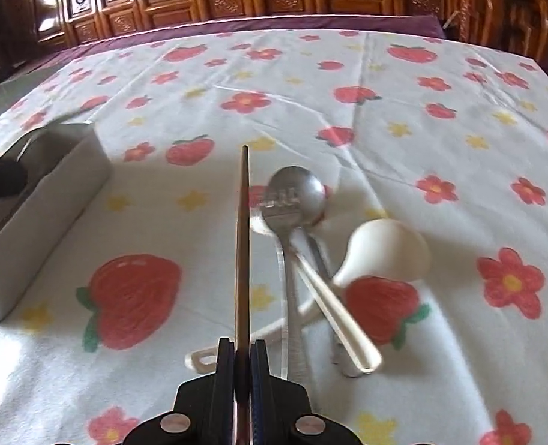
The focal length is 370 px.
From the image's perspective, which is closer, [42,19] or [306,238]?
[306,238]

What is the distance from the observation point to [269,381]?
9.4 centimetres

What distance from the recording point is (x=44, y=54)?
150.1 centimetres

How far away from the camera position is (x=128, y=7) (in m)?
1.287

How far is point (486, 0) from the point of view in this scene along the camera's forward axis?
1.777 feet

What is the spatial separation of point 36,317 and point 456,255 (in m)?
0.308

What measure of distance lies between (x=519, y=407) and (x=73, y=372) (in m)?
0.271

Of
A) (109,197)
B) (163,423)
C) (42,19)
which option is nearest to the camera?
(163,423)

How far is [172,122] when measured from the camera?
0.407 meters

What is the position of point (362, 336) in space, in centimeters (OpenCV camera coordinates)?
(4.9, 6.0, 18.9)

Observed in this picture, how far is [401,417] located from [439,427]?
0.022 meters

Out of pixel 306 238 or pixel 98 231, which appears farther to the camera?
pixel 98 231

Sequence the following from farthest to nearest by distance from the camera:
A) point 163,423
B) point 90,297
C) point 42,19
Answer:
point 42,19 > point 90,297 > point 163,423

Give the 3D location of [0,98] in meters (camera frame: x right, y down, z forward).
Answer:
(-0.686, -0.345, 0.722)

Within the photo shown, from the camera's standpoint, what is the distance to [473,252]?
0.762ft

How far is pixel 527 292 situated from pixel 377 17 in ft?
3.614

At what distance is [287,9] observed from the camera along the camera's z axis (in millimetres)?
1157

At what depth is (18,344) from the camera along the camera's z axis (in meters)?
0.213

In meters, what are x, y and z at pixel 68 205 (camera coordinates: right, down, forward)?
(-0.181, -0.019, 0.293)

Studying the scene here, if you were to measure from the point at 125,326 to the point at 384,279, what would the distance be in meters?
0.170

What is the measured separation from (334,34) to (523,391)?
60.3 centimetres

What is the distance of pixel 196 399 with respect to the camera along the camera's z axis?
87mm
